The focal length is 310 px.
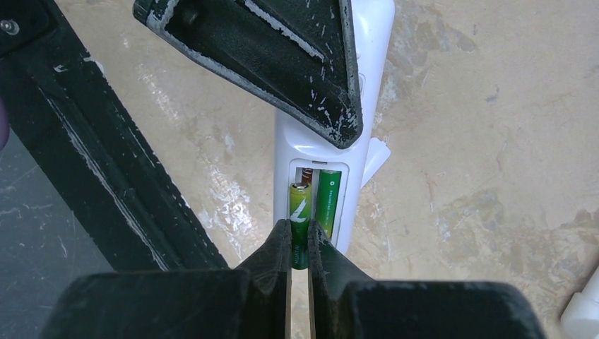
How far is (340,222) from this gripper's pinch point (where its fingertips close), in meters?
0.023

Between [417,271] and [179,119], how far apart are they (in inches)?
12.08

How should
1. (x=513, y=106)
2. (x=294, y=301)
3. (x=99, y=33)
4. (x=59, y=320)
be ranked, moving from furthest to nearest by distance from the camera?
(x=513, y=106) → (x=99, y=33) → (x=294, y=301) → (x=59, y=320)

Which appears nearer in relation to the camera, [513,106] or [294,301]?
[294,301]

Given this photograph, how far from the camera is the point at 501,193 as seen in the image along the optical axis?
0.335 m

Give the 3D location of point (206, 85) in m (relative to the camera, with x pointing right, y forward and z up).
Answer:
(-0.098, 0.304, 0.088)

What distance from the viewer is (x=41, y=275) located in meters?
0.332

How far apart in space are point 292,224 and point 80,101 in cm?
29.0

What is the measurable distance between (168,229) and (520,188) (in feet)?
1.271

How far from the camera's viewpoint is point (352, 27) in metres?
0.101

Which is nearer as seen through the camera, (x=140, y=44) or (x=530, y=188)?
(x=140, y=44)

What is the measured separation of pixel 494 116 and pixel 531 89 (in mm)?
47

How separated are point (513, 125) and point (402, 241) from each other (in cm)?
17.1

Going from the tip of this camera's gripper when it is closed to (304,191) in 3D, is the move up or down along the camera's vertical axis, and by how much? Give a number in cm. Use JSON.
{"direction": "up", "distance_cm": 1.8}

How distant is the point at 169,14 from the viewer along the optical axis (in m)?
0.089

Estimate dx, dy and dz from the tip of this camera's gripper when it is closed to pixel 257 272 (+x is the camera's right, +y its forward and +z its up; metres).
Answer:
(-0.011, -0.066, 0.000)

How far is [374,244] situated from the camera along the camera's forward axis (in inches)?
13.37

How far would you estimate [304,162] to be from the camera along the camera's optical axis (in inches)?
5.49

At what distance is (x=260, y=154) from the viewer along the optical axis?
1.042 ft

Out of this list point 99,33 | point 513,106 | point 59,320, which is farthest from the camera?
point 513,106

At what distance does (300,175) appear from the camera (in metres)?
0.144

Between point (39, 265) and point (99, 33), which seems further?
point (39, 265)

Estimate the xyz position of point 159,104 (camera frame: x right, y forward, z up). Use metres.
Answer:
(-0.145, 0.305, 0.069)

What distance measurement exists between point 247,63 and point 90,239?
0.324m

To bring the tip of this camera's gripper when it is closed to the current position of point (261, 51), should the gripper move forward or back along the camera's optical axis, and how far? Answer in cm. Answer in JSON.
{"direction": "back", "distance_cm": 4.3}

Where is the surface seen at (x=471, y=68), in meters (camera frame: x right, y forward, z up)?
(0.169, 0.310, 0.107)

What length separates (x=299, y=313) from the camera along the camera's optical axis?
100 mm
